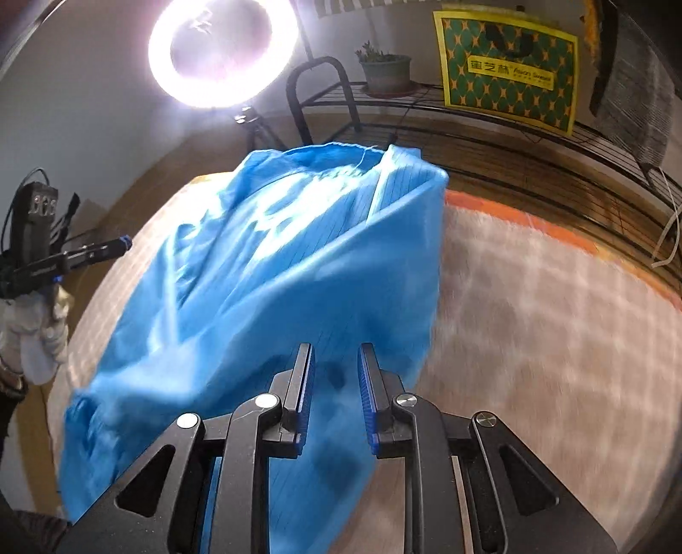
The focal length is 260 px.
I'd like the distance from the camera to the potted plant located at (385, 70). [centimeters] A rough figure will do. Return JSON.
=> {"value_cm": 57}
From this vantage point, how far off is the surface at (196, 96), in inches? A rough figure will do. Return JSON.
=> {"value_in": 12}
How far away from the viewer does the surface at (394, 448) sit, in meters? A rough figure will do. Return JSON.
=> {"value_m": 0.06}
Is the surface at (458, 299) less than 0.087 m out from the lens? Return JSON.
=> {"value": false}
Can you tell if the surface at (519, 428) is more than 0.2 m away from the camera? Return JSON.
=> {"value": false}
